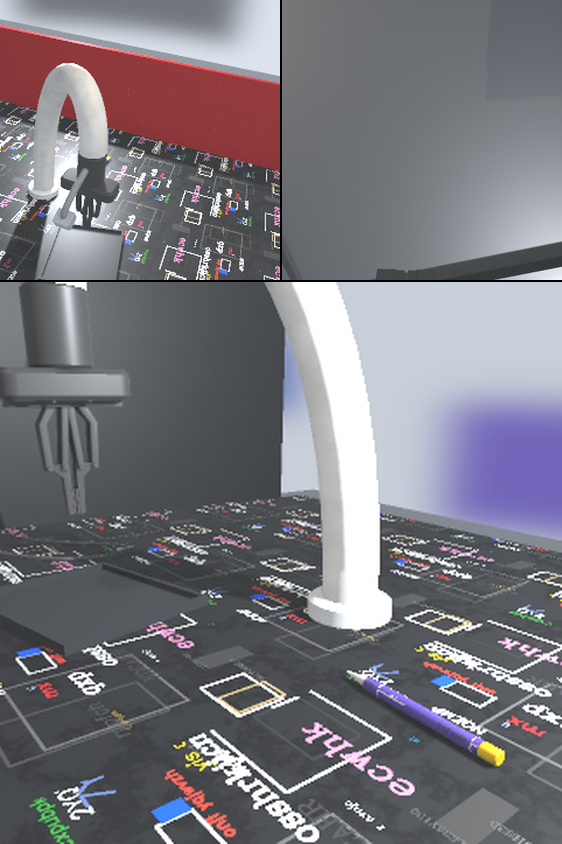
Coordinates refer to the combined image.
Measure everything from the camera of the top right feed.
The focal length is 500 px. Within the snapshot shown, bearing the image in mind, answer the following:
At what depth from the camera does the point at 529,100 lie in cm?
22.9

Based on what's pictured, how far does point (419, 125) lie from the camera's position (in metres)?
0.232

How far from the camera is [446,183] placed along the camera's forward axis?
248 mm

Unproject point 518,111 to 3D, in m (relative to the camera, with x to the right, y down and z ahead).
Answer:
(0.044, -0.013, 0.231)

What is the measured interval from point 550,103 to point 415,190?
0.252 ft

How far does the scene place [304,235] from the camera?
0.850ft

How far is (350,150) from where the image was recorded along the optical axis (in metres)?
0.236

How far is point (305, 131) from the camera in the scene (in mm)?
230

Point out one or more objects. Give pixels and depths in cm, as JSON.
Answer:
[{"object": "tray", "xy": [406, 131], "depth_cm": 23.3}]

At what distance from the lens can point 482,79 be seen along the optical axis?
8.76 inches

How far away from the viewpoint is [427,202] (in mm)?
253

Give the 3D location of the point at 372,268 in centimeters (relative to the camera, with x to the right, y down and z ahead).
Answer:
(-2.7, 7.0, 27.2)
